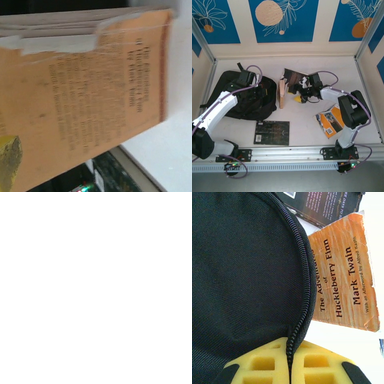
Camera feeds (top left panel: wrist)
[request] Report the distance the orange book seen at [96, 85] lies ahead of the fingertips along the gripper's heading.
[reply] 52 millimeters.
